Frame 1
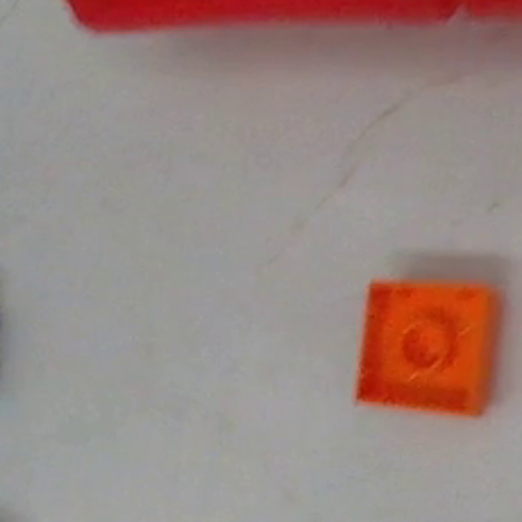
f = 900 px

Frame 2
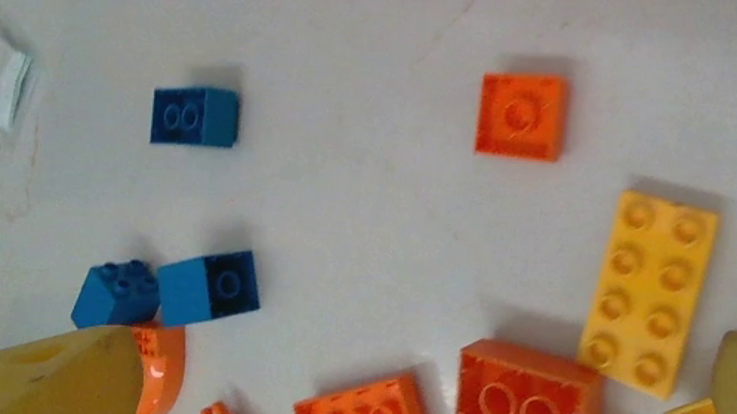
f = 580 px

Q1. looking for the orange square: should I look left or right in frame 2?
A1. Right

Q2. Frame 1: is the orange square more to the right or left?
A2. Right

